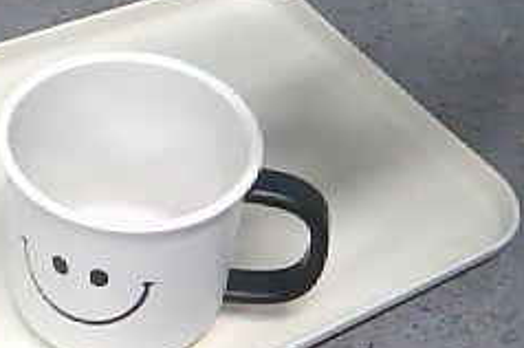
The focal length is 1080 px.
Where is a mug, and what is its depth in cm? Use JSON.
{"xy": [128, 148], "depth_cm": 44.0}
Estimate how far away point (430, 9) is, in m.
0.611
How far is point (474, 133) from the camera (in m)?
0.541
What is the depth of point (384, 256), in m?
0.473
